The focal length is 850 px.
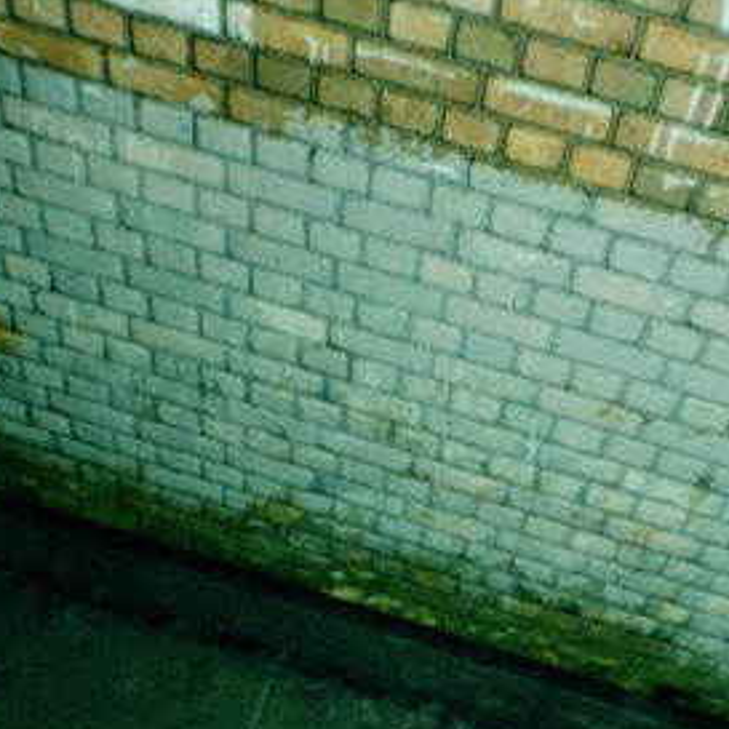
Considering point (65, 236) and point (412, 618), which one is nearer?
point (65, 236)

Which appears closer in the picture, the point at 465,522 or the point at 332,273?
the point at 332,273

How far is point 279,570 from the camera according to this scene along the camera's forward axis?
310 cm

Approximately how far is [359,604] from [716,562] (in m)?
1.28

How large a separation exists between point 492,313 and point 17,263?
1.45 m

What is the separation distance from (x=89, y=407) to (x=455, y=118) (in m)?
1.59

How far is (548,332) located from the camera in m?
2.31

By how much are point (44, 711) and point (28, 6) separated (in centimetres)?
219

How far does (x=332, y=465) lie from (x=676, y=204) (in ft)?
4.35

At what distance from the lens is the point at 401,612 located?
9.86ft

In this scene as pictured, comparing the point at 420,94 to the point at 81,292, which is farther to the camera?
the point at 81,292

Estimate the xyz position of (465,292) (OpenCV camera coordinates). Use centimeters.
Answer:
(28, -18, 234)

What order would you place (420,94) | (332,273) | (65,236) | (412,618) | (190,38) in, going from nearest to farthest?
1. (420,94)
2. (190,38)
3. (332,273)
4. (65,236)
5. (412,618)

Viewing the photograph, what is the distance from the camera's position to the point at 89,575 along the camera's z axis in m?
3.28

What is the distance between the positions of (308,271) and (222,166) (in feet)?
1.08

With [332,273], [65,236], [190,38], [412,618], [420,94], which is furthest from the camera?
[412,618]

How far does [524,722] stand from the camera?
2919 mm

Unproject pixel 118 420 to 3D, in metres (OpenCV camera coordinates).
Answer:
(-0.80, 0.21, 3.00)

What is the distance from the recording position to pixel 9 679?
3.10 metres

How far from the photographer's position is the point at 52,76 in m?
2.47

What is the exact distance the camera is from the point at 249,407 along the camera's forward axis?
2782 mm

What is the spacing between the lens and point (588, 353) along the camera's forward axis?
2.30 m

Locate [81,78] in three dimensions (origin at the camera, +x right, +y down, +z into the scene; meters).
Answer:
(-0.69, -0.68, 2.44)
